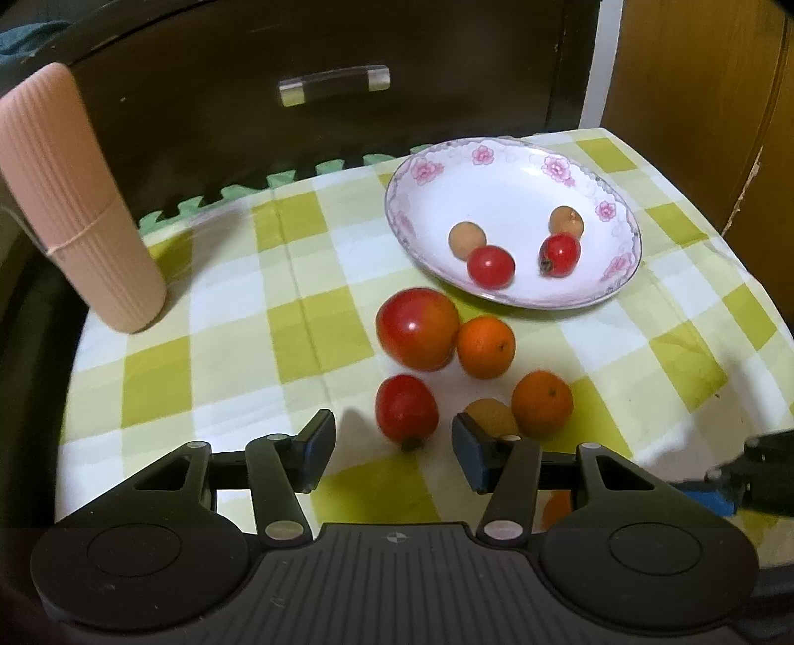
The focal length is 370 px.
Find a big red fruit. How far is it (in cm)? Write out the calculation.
Location: (417, 323)
Edges: (376, 319), (456, 336)
Size in the image = √((456 - 376)² + (336 - 319)²) = 82 px
Actual size ≈ 4.2 cm
Distance = focal length × actual size / size in the image = 370 × 4.2 / 82 = 19.0 cm
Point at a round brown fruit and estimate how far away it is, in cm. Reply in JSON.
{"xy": [566, 220], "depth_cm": 23.1}
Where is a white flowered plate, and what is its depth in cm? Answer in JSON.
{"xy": [505, 186], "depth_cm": 28.1}
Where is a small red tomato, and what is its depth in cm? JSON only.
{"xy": [492, 267], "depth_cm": 20.6}
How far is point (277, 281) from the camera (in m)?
0.242
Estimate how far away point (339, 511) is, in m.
0.161
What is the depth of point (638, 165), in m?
0.316
